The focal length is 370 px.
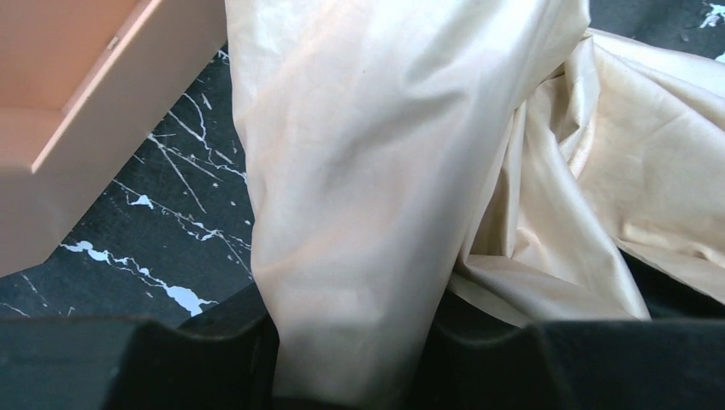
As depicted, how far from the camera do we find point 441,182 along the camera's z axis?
68 millimetres

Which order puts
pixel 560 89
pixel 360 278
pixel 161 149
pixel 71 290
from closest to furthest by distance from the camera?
pixel 360 278, pixel 560 89, pixel 161 149, pixel 71 290

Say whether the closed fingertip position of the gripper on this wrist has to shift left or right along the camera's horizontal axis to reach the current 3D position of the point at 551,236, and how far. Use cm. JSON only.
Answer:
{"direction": "right", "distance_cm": 6.9}

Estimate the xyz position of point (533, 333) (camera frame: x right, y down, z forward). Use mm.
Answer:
(18, 12, 36)

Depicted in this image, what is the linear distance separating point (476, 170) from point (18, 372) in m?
0.070

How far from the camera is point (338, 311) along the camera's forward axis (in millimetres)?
67

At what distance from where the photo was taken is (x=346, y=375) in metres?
0.071

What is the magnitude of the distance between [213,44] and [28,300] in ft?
0.572

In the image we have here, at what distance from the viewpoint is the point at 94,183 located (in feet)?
0.536

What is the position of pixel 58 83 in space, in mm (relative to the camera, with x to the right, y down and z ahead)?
(-117, -49, 143)

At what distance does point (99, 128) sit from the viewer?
0.136 m

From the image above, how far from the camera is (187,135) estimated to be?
161 mm

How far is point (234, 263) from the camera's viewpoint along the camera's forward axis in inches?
6.65

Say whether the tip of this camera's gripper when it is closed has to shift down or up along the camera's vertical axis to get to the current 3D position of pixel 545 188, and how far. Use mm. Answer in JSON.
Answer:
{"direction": "up", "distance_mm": 24}

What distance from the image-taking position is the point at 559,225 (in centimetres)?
12.3

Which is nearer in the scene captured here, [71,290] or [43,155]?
[43,155]

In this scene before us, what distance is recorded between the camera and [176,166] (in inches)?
6.49

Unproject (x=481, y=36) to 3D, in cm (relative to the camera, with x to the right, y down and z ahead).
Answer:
(2.3, -3.2, 6.8)

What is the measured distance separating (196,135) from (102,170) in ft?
0.144

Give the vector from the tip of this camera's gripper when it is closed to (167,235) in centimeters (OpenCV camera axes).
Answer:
(-8.6, -0.5, 2.3)

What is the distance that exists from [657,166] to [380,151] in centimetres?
10.7

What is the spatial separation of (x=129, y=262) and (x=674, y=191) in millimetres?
225

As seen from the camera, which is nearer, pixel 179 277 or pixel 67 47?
pixel 67 47

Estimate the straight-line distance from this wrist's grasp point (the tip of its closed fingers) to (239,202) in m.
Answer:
0.054

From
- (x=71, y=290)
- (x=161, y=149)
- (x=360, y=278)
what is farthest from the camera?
(x=71, y=290)

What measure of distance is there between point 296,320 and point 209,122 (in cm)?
11.8

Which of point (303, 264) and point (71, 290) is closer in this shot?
point (303, 264)
